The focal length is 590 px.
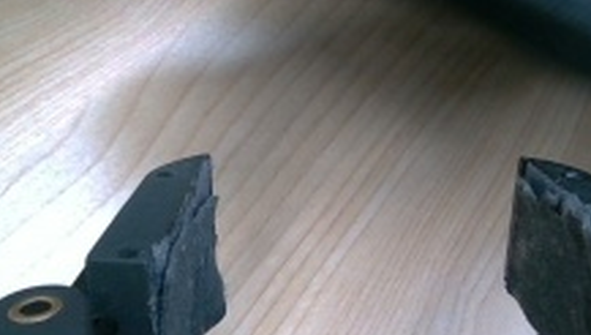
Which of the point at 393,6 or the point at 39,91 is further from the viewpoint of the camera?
the point at 393,6

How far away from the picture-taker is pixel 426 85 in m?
0.199

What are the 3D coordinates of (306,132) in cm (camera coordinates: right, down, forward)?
(0.3, -1.0, 17.7)

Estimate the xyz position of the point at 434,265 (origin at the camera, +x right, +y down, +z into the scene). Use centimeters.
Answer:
(4.1, 2.9, 17.1)

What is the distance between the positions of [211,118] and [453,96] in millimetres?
84

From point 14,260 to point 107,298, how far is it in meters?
0.076

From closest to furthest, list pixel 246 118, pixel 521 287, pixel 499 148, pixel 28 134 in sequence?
pixel 521 287, pixel 28 134, pixel 246 118, pixel 499 148

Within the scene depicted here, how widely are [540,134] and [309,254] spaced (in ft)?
0.327

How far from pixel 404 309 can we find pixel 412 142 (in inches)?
2.11

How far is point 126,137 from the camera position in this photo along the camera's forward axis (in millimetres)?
159

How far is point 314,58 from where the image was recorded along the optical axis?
0.621 feet

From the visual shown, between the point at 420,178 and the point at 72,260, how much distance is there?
0.103 m

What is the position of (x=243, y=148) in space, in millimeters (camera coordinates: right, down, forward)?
(-15, -5, 168)

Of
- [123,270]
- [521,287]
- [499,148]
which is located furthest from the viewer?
[499,148]

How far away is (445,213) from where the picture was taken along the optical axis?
0.591 feet

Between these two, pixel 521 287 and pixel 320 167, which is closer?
pixel 521 287

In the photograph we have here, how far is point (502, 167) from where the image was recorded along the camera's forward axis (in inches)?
7.65

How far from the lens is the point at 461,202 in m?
0.184

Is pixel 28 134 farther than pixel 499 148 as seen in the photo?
No

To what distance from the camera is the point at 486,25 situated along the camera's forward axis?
219 mm

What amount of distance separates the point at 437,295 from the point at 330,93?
0.069 metres

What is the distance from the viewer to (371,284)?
6.41 inches

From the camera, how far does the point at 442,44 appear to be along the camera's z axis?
209 millimetres
